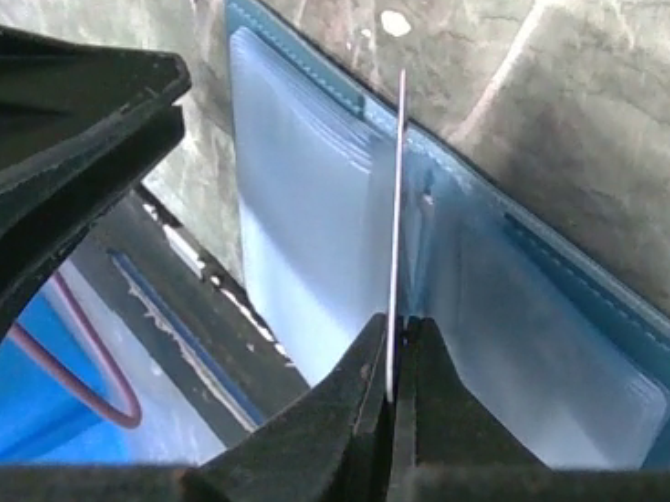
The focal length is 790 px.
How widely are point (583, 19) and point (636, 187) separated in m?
0.03

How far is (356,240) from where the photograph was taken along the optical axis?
0.609ft

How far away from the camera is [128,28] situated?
0.27m

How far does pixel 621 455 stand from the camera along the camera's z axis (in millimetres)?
143

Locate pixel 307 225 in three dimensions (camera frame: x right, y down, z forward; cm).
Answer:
(-0.6, -0.7, 20.3)

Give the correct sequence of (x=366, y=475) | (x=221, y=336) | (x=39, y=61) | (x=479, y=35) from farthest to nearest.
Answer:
(x=221, y=336) > (x=39, y=61) > (x=479, y=35) > (x=366, y=475)

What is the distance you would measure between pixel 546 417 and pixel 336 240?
67mm

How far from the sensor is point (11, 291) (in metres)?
0.21

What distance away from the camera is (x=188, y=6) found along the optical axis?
229mm

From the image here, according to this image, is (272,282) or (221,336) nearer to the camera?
(272,282)

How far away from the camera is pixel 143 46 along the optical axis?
0.27 meters

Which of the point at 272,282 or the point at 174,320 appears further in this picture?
the point at 174,320

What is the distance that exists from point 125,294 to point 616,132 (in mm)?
340

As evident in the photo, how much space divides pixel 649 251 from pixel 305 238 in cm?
10.0

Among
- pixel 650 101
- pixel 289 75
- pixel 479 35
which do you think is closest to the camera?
pixel 650 101

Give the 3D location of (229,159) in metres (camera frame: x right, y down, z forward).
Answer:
(-0.032, -0.029, 0.253)

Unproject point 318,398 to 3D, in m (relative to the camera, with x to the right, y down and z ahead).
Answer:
(-0.002, 0.019, 0.101)

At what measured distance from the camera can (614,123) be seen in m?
0.12

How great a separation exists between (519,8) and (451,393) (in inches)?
2.60

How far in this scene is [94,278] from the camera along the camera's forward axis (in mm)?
465

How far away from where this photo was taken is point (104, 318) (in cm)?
49.4

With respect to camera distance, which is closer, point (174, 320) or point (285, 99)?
point (285, 99)

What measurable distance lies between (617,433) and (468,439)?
0.07 m
